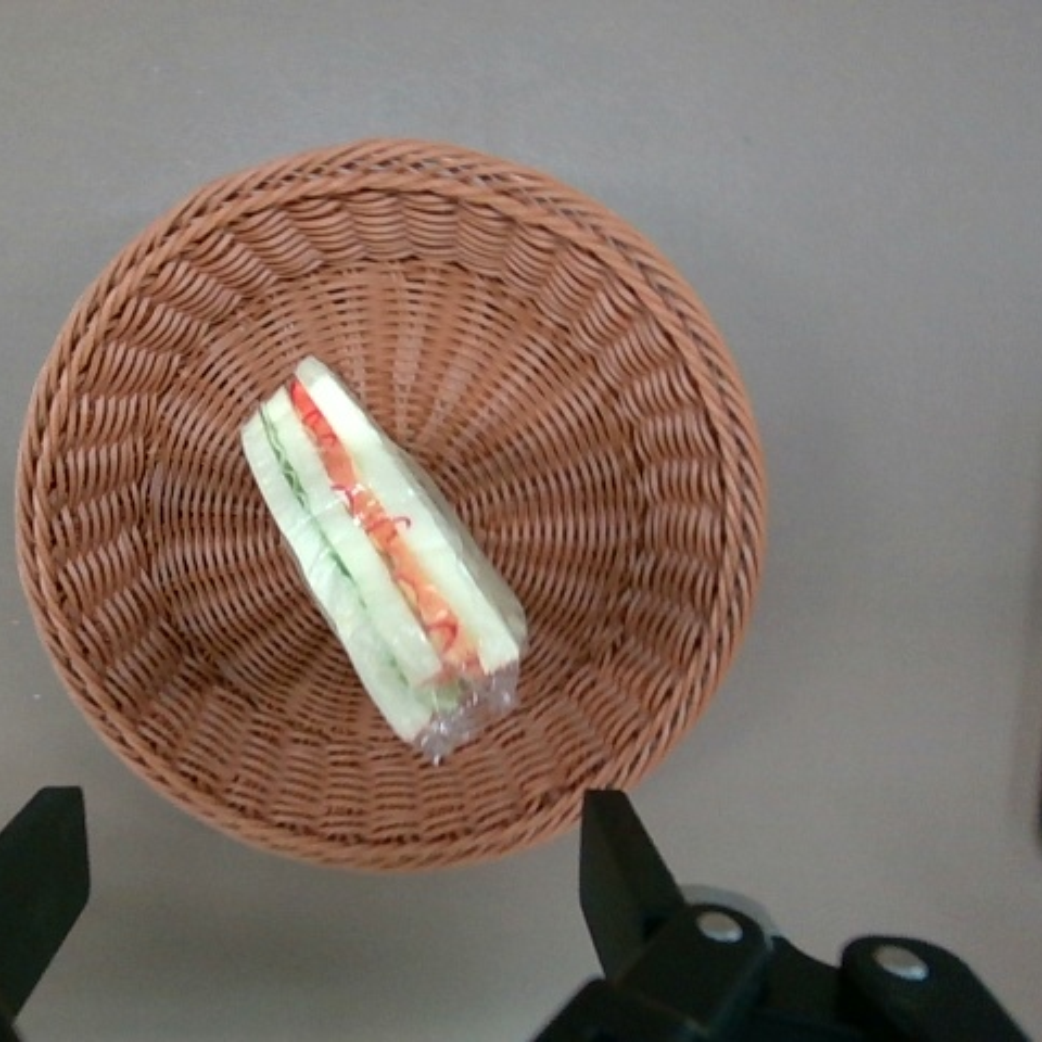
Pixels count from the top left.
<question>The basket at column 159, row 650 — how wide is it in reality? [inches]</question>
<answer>11.4 inches.</answer>
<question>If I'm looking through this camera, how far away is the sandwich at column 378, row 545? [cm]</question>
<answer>28.5 centimetres.</answer>
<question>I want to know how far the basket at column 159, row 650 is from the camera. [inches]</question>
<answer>14.7 inches.</answer>
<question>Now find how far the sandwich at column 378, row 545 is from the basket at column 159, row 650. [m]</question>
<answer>0.142 metres.</answer>
